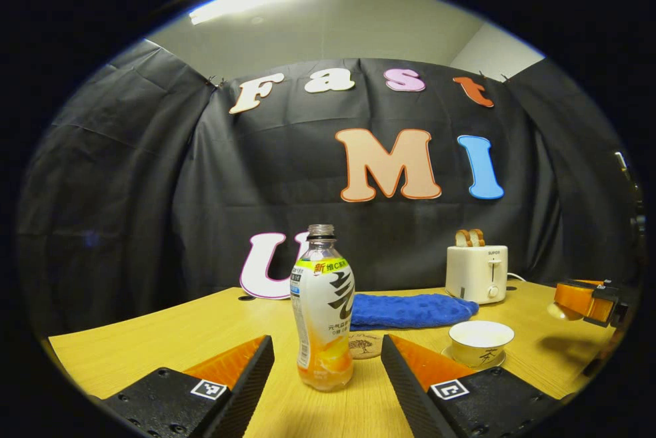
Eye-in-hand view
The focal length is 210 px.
[request] Which horizontal direction in the frame leads the bottle at column 321, row 274 to the white teacup at column 479, row 352?
(1) left (2) right
[reply] (2)
[request] If the robot picked up the bottle at column 321, row 274, which way would it have to carry it in the image to reach the round cork coaster at column 363, row 341, down or up?
(1) up (2) down
[reply] (2)
[request] Does the bottle at column 321, row 274 measure over 2.5 cm across?
(1) Yes (2) No
[reply] (1)
[request] which direction does the white teacup at column 479, row 352 need to be dragged to reach the round cork coaster at column 363, row 341, right or left?
(1) right (2) left
[reply] (2)
[request] compared to the white teacup at column 479, row 352, is the round cork coaster at column 363, row 341 closer to or farther from the camera?
(1) closer (2) farther
[reply] (2)
[request] The bottle at column 321, row 274 is the goal; which way does the round cork coaster at column 363, row 341 move relative to the camera: farther or closer?
(1) farther (2) closer
[reply] (2)
